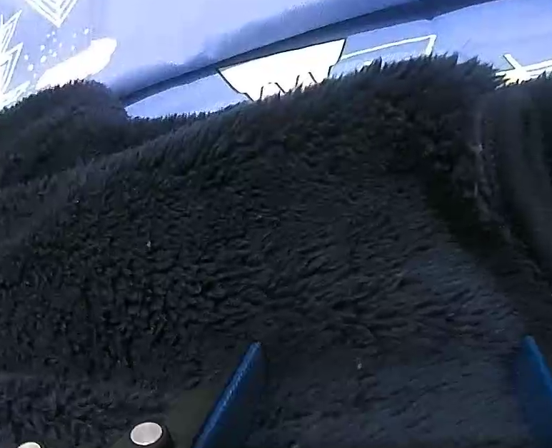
How do the point at (419, 11) and the point at (209, 419) compare, which is closer to the camera? Reply in plain English. It looks like the point at (209, 419) is nearer.
From where the camera is, is the point at (530, 53) the more distant one compared to the point at (108, 33)? no
What distance is the point at (279, 13) from the camera at? Reply in plain English. About 27.7 cm from the camera.
Range to the point at (65, 33)? Reply in plain English. About 33.2 cm from the camera.
